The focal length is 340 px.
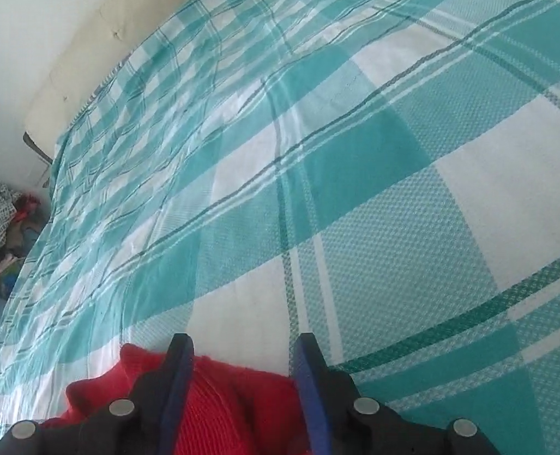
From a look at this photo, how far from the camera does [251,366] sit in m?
0.16

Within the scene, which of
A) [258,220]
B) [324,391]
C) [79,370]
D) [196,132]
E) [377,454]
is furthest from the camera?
[196,132]

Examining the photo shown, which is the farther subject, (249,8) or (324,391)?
(249,8)

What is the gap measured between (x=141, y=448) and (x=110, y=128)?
4.232 ft

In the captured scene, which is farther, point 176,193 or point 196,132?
point 196,132

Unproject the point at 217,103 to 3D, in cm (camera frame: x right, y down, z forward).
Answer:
(-9.3, -19.7, 50.0)

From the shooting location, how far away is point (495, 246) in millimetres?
112

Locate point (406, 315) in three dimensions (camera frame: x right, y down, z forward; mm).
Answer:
(52, 34, 126)

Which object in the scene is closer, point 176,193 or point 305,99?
point 305,99

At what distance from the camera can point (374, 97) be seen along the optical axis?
218 millimetres

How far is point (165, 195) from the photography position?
0.41m

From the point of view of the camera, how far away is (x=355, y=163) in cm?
19.5

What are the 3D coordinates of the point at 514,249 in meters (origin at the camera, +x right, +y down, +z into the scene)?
(0.090, 0.006, 0.106)

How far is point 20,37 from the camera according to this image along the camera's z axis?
113.6cm

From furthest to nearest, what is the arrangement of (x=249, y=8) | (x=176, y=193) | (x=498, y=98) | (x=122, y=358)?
1. (x=249, y=8)
2. (x=176, y=193)
3. (x=122, y=358)
4. (x=498, y=98)

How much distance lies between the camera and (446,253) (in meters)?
0.13

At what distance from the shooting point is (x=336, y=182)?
19.8 centimetres

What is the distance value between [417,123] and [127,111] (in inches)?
44.96

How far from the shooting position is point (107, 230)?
51.0 cm

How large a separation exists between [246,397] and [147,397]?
0.06 m

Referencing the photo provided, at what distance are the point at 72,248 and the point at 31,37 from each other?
138.7cm

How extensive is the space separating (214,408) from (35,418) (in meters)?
0.36

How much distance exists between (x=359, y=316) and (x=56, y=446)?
12.5cm
